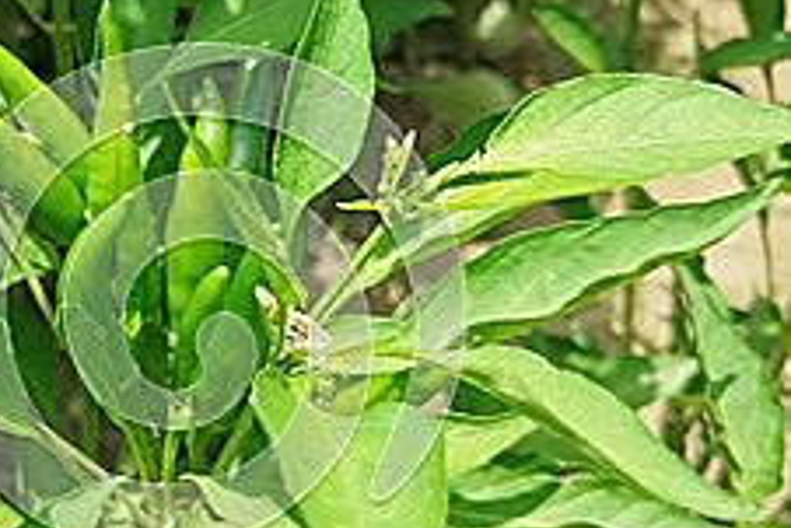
camera to the unripe green pepper at 197,208 distance pls
roughly 0.548 m
I need the length of the unripe green pepper at 197,208.
roughly 0.044 m
Hey, how wide's the unripe green pepper at 197,208?
roughly 0.009 m
